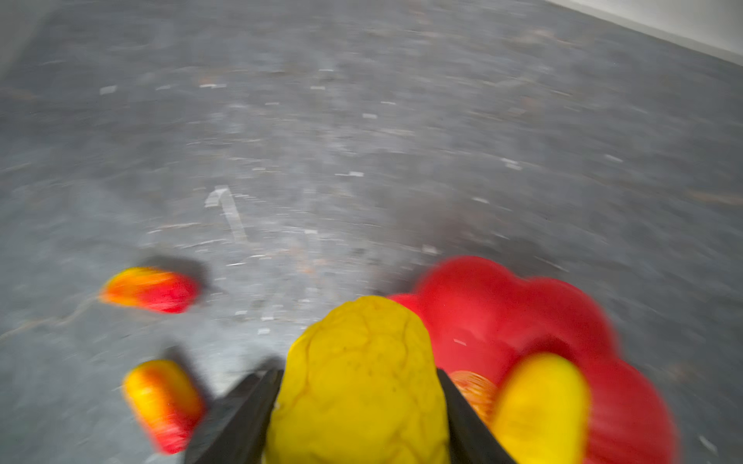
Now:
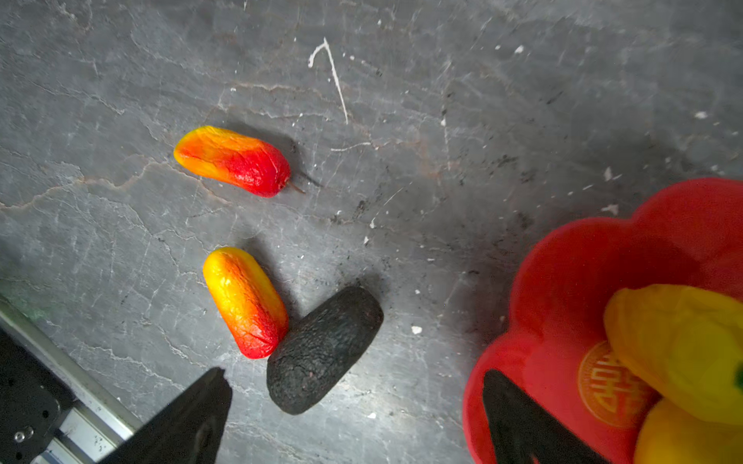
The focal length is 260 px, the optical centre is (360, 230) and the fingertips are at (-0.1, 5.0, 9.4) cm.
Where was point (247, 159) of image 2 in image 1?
[161, 290]
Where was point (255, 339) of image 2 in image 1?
[173, 435]
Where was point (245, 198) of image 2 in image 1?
[168, 314]
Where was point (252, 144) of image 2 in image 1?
[165, 277]
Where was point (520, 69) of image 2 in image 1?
[358, 187]
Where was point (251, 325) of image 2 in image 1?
[168, 424]
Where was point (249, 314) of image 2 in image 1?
[167, 415]
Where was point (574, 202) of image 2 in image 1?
[408, 273]
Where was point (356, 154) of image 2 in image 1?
[250, 265]
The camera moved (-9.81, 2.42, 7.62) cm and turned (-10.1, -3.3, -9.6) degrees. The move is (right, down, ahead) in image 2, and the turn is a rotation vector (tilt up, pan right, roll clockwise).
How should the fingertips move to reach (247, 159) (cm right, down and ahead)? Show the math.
In image 1: (161, 290)
Lens distortion: small
Without the rotation = (161, 290) rotated by (10.1, 3.3, 9.6) degrees = (183, 211)
Shift in x = 183 - 247 = -64 px
Pixels from centre = 183 - 360 = -177 px
Depth = (focal length * move right - pixels from centre * move ahead) / shift = (260 * (-9.81) - (-177) * 7.62) / (-64) = (-2550.6 - (-1348.74)) / (-64) = -1201.86 / (-64) = 18.8 cm
Right of the camera ~ -8.1 cm
Down from the camera ~ -4.8 cm
From the fingertips = (right, down, depth) - fingertips = (-8.1, -4.8, 18.8) - (-0.1, 5.0, 9.4) = (-8.0, -9.8, 9.4) cm
Between the fingers? no
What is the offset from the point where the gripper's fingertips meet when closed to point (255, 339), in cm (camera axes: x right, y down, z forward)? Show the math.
In image 1: (173, 435)
Lens distortion: small
Without the rotation = (173, 435) rotated by (10.1, 3.3, 9.6) degrees = (188, 336)
Shift in x = 188 - 255 = -67 px
Pixels from centre = 188 - 360 = -172 px
Depth = (focal length * move right - pixels from centre * move ahead) / shift = (260 * (-9.81) - (-172) * 7.62) / (-67) = (-2550.6 - (-1310.64)) / (-67) = -1239.96 / (-67) = 18.5 cm
Right of the camera ~ -7.4 cm
Down from the camera ~ 7.2 cm
From the fingertips = (right, down, depth) - fingertips = (-7.4, 7.2, 18.5) - (-0.1, 5.0, 9.4) = (-7.3, 2.2, 9.1) cm
Between the fingers? no
